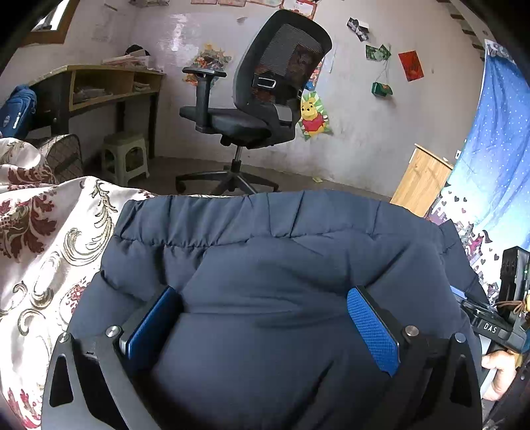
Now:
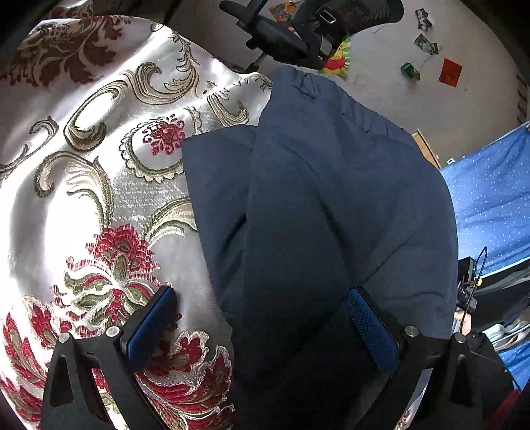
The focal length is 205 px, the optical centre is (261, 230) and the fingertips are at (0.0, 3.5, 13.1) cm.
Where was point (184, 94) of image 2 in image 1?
[103, 248]
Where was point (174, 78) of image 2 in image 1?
[92, 237]
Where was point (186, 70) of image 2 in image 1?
[102, 224]
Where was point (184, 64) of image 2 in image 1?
[101, 218]
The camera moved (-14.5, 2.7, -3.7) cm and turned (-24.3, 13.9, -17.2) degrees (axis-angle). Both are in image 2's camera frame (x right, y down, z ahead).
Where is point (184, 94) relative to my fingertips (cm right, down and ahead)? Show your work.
Same point in image 1: (103, 248)
Lens distortion: too large to triangulate
Depth ≈ 14.9 cm
Right of the camera ≈ -7.2 cm
Down from the camera ≈ -12.8 cm
From the fingertips = (right, down, depth) - fingertips = (-7.2, -12.8, 14.9) - (0.0, 3.5, 13.1) = (-7.2, -16.3, 1.8) cm
Would closing now pinch that exact spot? no
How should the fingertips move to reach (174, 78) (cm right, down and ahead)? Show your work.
Same point in image 1: (92, 237)
Lens distortion: too large to triangulate
Depth ≈ 14.3 cm
Right of the camera ≈ -8.5 cm
Down from the camera ≈ -14.8 cm
From the fingertips = (right, down, depth) - fingertips = (-8.5, -14.8, 14.3) - (0.0, 3.5, 13.1) = (-8.5, -18.3, 1.2) cm
Would closing now pinch that exact spot? no
